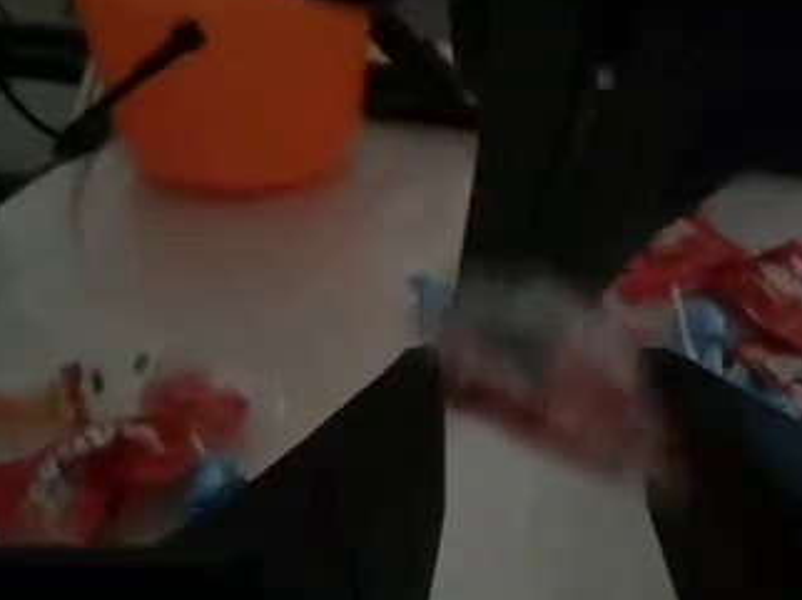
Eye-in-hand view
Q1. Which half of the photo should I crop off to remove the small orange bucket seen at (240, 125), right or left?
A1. left

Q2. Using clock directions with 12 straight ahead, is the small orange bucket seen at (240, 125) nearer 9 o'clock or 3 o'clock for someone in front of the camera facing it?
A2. 3 o'clock

